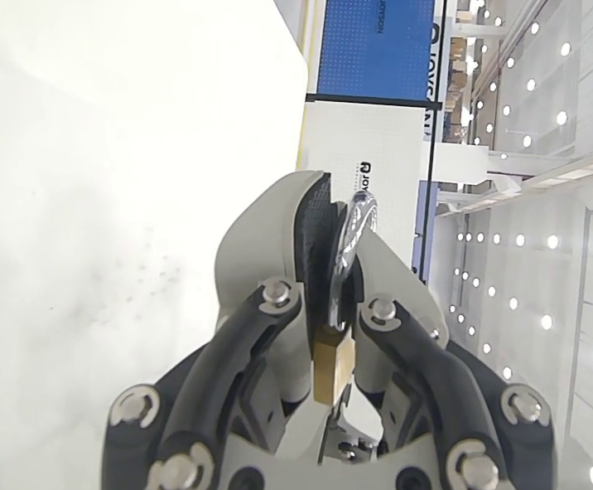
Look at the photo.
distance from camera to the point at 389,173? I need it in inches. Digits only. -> 113.4
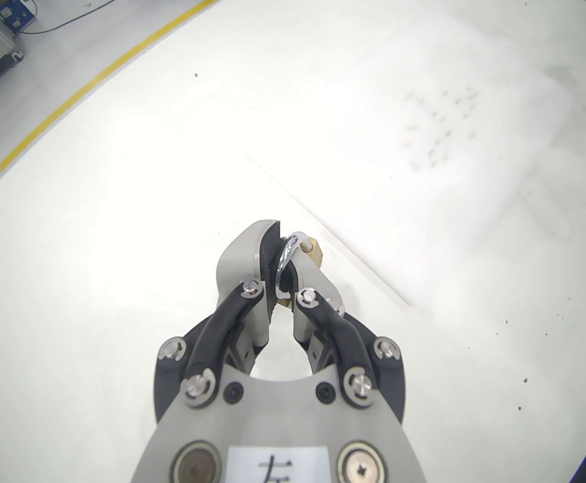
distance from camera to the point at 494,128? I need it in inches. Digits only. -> 7.5
